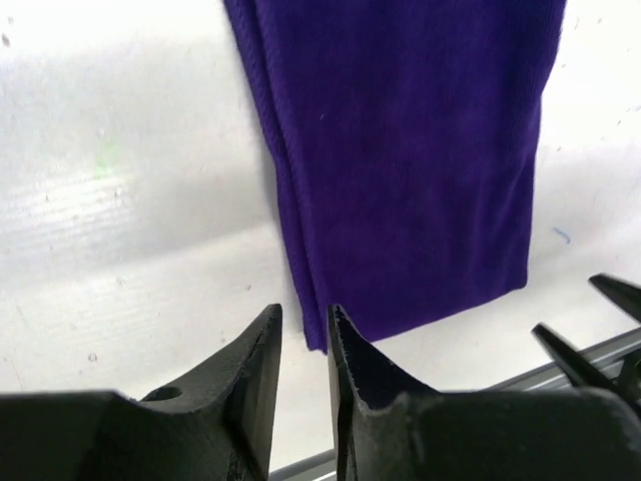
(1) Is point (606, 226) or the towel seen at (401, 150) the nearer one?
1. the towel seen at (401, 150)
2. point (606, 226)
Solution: 1
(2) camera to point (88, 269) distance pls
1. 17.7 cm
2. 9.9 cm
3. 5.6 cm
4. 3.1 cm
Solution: 1
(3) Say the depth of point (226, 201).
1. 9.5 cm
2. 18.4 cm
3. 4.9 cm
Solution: 2
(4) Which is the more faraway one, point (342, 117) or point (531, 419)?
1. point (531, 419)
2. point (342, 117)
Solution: 2
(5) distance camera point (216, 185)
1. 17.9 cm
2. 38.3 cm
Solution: 1
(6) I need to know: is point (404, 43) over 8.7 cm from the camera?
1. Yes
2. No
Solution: 1
